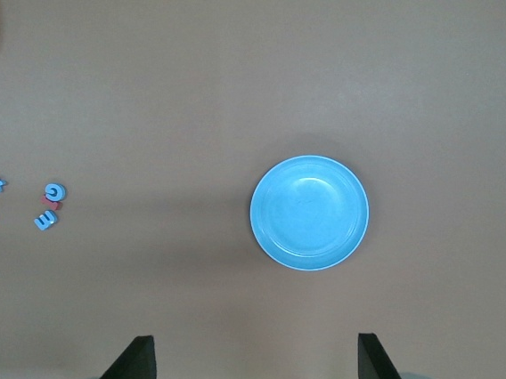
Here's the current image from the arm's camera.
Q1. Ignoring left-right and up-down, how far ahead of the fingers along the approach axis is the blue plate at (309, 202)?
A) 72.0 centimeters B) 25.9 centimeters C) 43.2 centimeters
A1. C) 43.2 centimeters

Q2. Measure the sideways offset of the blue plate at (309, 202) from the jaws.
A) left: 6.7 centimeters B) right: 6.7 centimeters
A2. B) right: 6.7 centimeters

